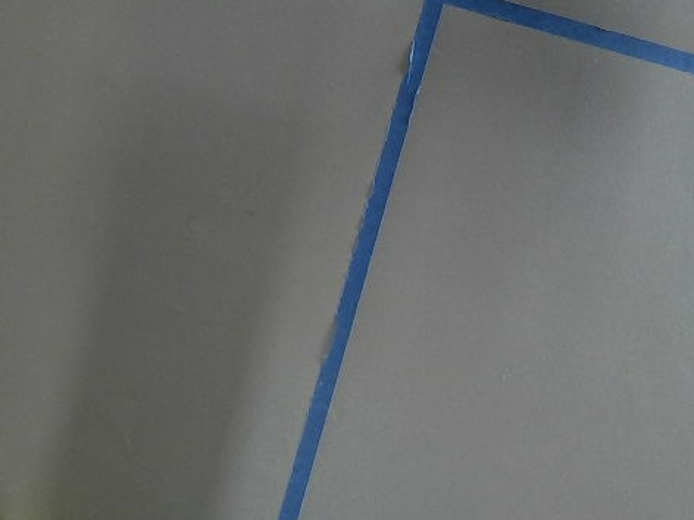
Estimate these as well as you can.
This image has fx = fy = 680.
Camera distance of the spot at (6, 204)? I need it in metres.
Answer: Looks like 0.364 m.
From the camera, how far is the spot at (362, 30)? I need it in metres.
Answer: 0.354 m or so.
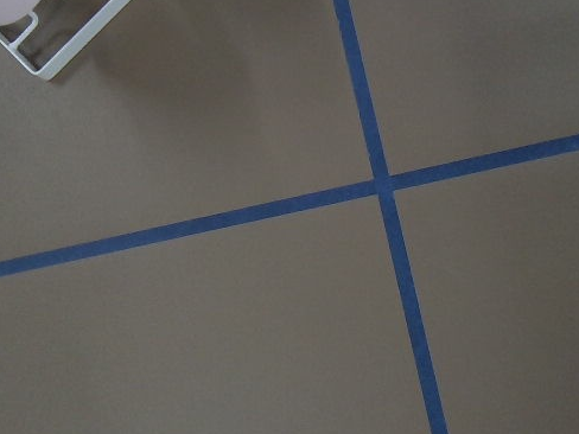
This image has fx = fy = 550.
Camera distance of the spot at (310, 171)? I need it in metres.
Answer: Looks like 0.353 m.
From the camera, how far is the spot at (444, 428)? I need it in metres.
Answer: 0.337 m or so.
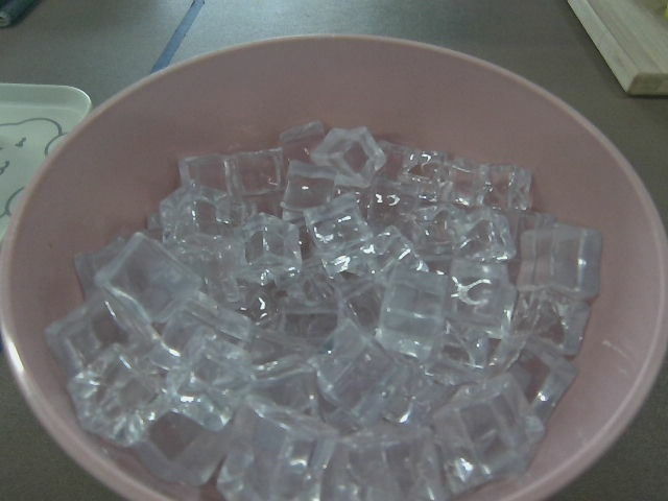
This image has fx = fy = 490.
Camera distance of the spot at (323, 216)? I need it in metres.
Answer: Looks like 0.198 m.
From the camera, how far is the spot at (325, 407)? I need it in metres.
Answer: 0.152 m or so.
